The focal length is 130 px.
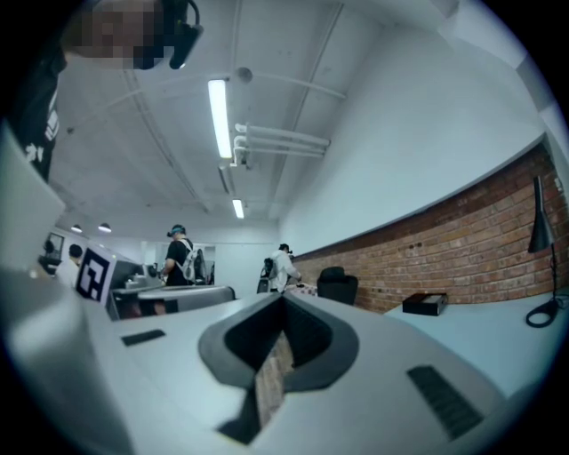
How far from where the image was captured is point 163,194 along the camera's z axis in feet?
11.234

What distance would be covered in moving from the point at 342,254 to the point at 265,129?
6.195ft

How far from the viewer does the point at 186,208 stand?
455.1cm

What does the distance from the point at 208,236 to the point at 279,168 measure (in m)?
3.616

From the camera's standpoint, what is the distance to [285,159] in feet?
7.601

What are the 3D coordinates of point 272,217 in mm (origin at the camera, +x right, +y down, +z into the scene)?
(-481, -366, 5133)

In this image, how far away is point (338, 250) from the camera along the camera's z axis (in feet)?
5.654

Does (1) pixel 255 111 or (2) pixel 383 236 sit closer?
(2) pixel 383 236

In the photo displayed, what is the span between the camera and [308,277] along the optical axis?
2654mm

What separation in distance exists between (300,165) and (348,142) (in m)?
1.369

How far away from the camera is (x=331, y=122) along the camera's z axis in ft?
5.122

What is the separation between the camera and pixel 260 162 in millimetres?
2600

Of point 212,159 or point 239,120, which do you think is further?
point 212,159

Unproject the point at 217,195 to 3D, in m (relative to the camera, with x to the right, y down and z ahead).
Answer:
(-2.084, -0.978, 3.797)

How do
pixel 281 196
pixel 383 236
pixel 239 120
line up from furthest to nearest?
pixel 281 196, pixel 239 120, pixel 383 236

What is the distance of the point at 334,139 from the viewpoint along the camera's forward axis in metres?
1.523

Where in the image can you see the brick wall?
(462, 240)

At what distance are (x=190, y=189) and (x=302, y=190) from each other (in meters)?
3.116
